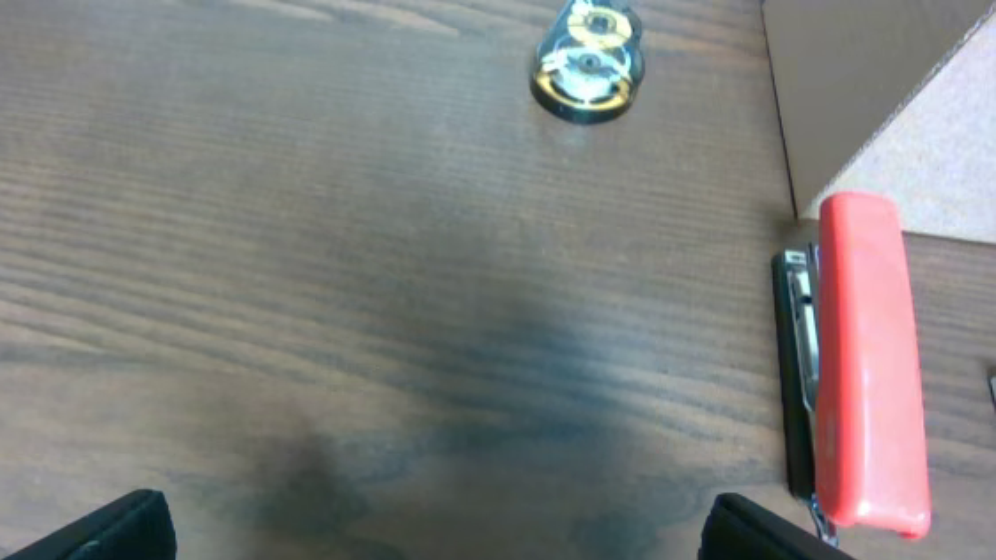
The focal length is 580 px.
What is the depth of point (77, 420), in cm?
18.1
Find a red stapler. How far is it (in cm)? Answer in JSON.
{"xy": [844, 298], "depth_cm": 16.5}
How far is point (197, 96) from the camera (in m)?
0.247
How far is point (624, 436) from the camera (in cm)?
18.2
